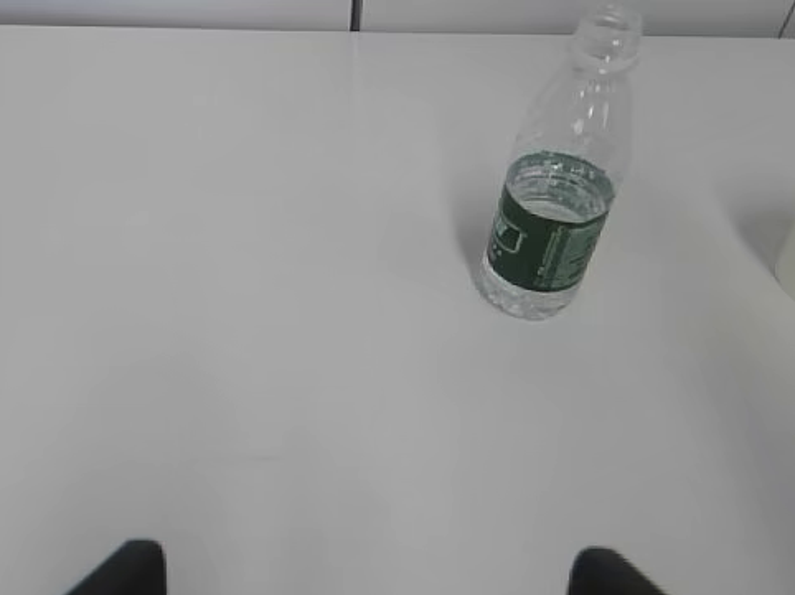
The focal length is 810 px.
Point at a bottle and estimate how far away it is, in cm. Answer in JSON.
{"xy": [569, 157], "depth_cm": 39.8}
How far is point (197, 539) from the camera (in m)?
0.381
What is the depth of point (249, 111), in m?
0.611
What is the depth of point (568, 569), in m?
0.108
